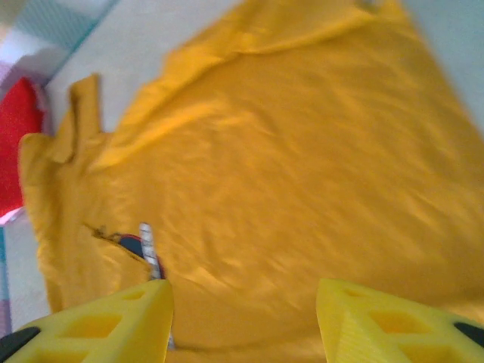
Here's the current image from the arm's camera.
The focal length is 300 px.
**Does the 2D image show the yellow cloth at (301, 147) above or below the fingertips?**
above

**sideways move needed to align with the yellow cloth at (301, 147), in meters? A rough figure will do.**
right: 0.05 m

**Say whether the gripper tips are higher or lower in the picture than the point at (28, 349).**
higher

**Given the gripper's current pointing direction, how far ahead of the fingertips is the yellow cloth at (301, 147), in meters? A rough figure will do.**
0.17 m

